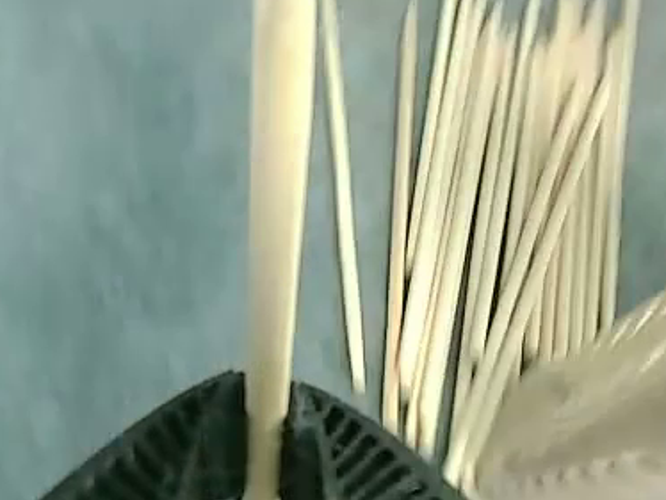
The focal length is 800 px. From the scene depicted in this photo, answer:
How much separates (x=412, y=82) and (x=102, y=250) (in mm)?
161

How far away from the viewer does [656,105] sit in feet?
1.294

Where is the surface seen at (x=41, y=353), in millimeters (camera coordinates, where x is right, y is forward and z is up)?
(-107, 293, -38)

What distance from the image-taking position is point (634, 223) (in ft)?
1.185

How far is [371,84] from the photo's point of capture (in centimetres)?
37.3

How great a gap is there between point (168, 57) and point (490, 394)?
0.663 feet

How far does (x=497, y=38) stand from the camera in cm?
39.7

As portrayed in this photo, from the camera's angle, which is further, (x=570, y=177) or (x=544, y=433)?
(x=570, y=177)

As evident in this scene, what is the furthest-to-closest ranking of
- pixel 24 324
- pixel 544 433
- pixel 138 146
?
pixel 138 146
pixel 24 324
pixel 544 433

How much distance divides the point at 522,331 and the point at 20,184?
0.210m

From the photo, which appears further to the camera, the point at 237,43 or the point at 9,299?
the point at 237,43

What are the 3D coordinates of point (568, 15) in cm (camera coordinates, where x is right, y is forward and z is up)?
(12.0, 41.2, 11.9)

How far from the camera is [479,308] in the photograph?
32.2 cm

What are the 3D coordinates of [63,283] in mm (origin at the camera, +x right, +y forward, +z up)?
(-103, 306, -13)

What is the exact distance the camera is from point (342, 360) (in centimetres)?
31.0

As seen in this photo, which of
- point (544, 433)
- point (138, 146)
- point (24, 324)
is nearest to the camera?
point (544, 433)

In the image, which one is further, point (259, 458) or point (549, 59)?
point (549, 59)

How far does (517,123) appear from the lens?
0.372 meters

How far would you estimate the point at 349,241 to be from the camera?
0.332m

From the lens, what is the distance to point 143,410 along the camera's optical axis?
0.948ft

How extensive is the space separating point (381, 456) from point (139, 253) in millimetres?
226

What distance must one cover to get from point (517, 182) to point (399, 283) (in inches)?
3.05

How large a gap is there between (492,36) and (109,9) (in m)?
0.183
